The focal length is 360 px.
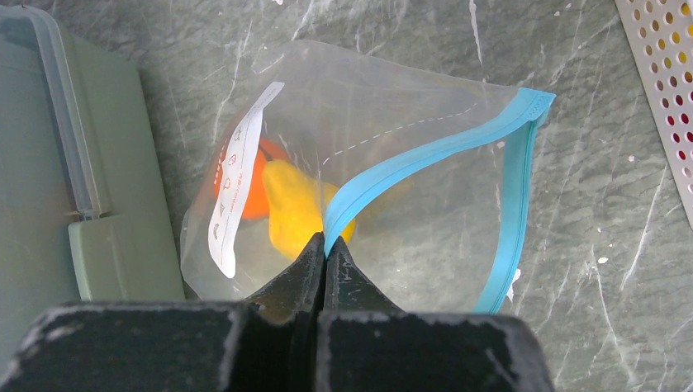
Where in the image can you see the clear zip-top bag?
[409,205]

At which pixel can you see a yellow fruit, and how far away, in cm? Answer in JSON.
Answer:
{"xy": [293, 209], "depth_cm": 27.6}

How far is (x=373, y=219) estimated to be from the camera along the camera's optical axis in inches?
14.15

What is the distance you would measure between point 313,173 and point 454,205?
141mm

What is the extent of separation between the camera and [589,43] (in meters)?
0.31

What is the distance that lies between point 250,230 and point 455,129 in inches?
9.05

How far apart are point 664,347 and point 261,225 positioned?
400 millimetres

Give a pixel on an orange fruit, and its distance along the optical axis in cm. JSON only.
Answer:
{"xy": [258, 192], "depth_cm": 29.2}

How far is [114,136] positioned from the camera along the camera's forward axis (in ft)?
1.05

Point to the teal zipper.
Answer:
(425, 155)

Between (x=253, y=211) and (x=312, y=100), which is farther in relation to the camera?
(x=312, y=100)

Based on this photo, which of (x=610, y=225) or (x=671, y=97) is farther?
(x=610, y=225)

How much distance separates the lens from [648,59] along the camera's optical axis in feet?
0.95

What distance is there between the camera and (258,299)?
81mm

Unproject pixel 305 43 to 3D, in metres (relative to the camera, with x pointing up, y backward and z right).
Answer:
(0.151, -0.353, -0.041)

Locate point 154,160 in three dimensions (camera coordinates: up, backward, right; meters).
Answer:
(0.038, -0.376, -0.204)

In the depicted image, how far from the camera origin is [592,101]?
316 millimetres

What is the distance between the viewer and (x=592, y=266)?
33.0 centimetres

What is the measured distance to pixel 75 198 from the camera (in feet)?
0.91

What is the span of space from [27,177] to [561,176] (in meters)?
0.43

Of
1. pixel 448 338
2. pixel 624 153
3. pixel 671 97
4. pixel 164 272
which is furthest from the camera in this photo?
pixel 164 272
